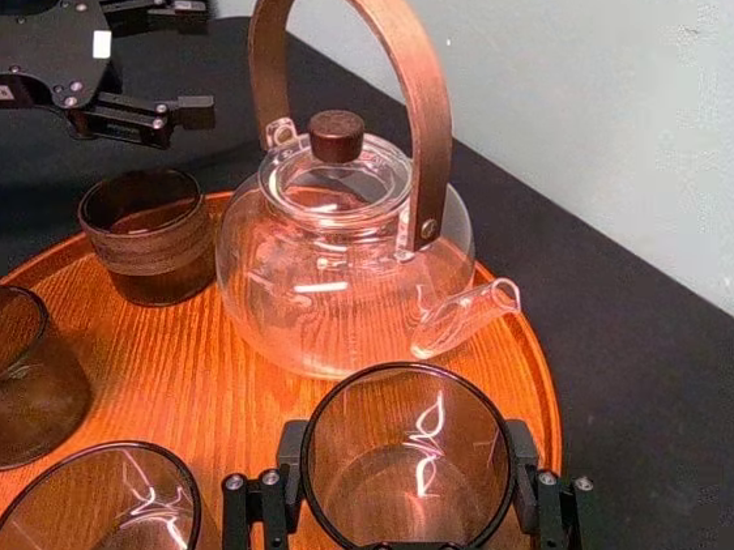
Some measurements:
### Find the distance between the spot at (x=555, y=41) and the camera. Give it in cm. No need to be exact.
Depth: 36 cm.

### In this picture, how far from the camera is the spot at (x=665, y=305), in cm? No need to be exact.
32 cm, roughly.

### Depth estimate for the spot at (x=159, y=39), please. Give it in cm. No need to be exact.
Roughly 69 cm from the viewpoint.

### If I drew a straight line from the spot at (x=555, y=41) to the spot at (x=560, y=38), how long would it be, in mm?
Roughly 5 mm.

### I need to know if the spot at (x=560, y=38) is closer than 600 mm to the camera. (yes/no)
Yes

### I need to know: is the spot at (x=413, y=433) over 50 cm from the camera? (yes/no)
No

